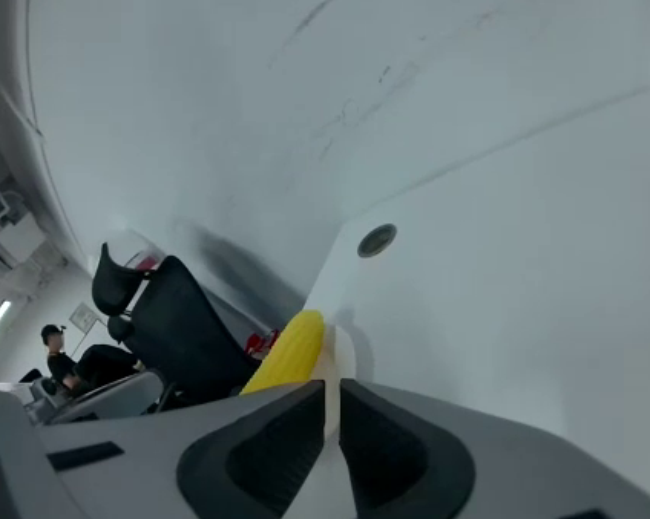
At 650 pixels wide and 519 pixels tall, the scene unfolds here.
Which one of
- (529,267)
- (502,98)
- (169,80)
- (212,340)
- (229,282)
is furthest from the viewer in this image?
(229,282)

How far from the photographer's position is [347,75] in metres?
0.299

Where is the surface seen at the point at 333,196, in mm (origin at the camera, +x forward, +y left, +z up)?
(472, -17, 130)

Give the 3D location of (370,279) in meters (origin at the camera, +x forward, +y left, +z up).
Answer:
(0.297, -0.059, -0.026)

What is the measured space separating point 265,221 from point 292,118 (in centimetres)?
28.5

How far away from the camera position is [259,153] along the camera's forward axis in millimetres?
456

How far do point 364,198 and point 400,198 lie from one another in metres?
0.080

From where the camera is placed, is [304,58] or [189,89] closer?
[304,58]

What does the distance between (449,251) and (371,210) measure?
23.8cm

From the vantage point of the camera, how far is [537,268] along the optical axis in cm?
14.4

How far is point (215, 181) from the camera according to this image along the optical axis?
1.834ft

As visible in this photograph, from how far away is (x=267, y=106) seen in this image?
1.229 feet

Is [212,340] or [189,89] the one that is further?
[212,340]

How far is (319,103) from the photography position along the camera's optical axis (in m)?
0.344

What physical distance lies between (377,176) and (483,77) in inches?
9.15

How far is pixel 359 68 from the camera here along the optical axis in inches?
11.22

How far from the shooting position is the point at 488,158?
284mm

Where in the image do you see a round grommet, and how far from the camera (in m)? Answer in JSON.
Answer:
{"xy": [377, 242], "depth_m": 0.345}
